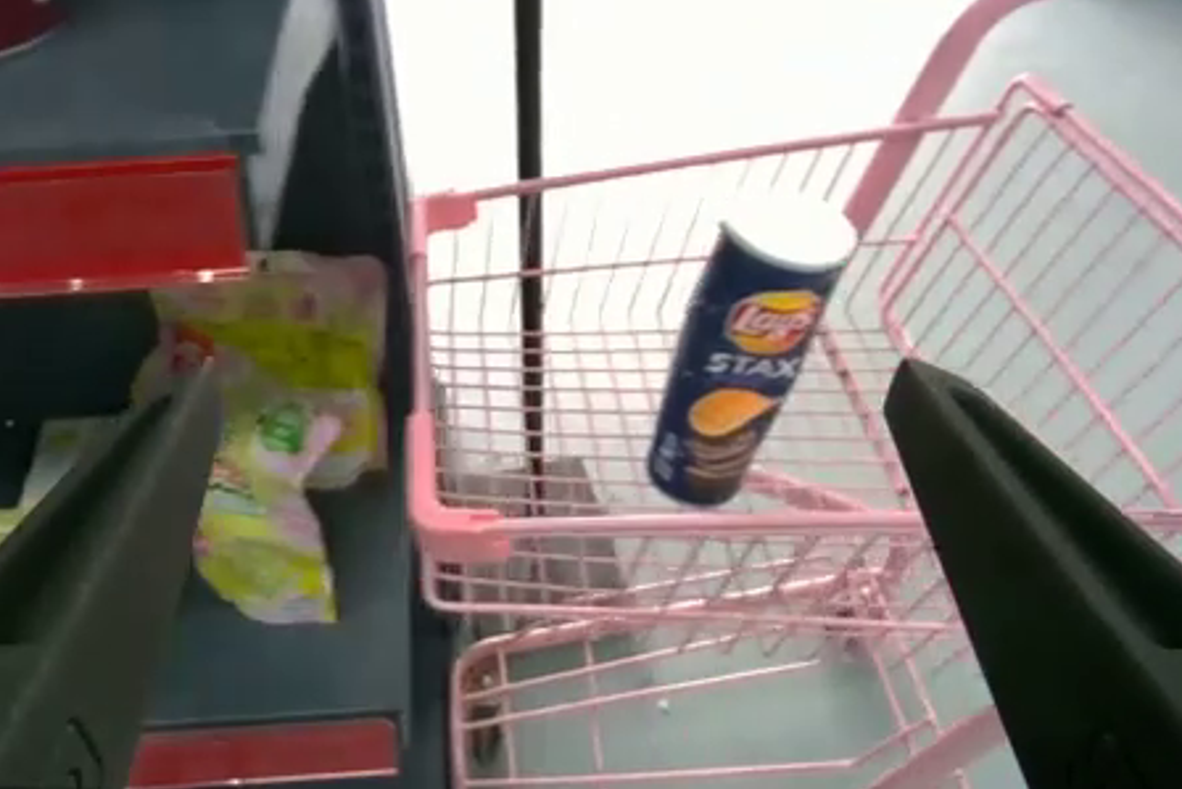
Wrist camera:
The true width of the can at pixel (x=784, y=249) is 2.8 inches.
The pink cart at pixel (x=726, y=705) is at a depth of 40.0 inches.
Measured point to point, the pink cart at pixel (x=726, y=705) and the can at pixel (x=784, y=249) are 28.9 inches apart.
